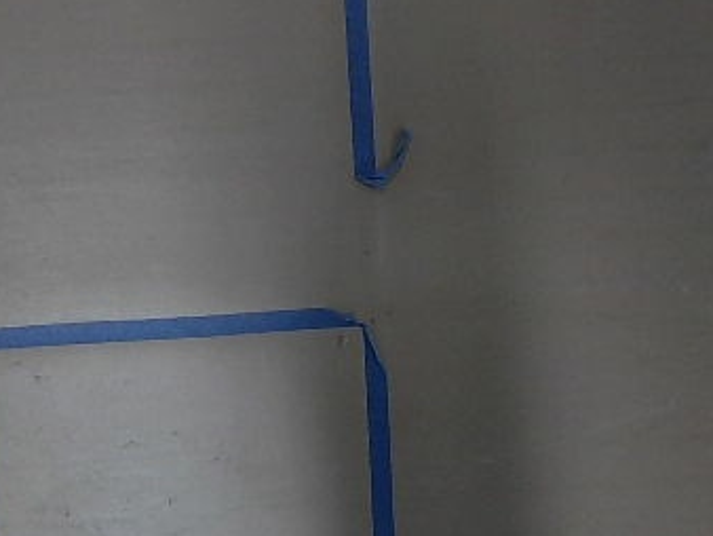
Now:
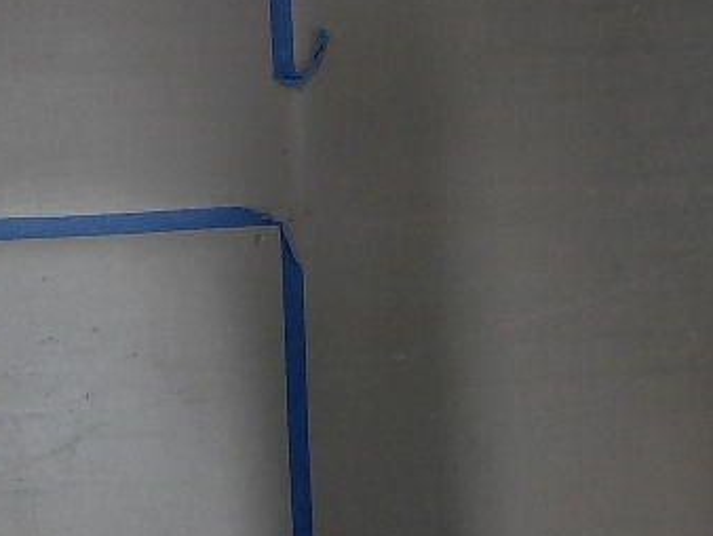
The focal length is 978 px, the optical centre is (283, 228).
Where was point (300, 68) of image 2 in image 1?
[381, 169]
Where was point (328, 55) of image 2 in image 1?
[409, 156]
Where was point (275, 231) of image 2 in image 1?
[358, 332]
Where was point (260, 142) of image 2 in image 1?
[342, 243]
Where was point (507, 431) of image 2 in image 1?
out of view
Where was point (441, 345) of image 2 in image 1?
[531, 448]
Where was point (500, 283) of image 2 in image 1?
[591, 384]
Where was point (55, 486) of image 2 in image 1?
out of view
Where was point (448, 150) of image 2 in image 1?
[534, 249]
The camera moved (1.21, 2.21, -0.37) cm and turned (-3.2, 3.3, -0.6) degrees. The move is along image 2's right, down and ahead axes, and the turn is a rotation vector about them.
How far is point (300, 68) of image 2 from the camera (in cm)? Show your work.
Same point in image 1: (381, 169)
Lens distortion: small
With the camera's turn undone = (381, 169) rotated by (3.2, -3.3, 0.6) degrees = (326, 115)
Parallax in y = 115 - 68 = 47 px
Pixels from centre = 115 - 228 = -113 px
Depth = (focal length * move down - pixels from centre * move ahead) / parallax = (978 * 2.21 - (-113) * (-0.37)) / 47 = (2161.38 - 41.81) / 47 = 2119.57 / 47 = 45.1 cm
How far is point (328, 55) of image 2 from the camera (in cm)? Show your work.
Same point in image 1: (409, 156)
Lens distortion: small
With the camera's turn undone = (409, 156) rotated by (3.2, -3.3, 0.6) degrees = (354, 102)
Parallax in y = 102 - 55 = 47 px
Pixels from centre = 102 - 228 = -126 px
Depth = (focal length * move down - pixels from centre * move ahead) / parallax = (978 * 2.21 - (-126) * (-0.37)) / 47 = (2161.38 - 46.62) / 47 = 2114.76 / 47 = 45.0 cm
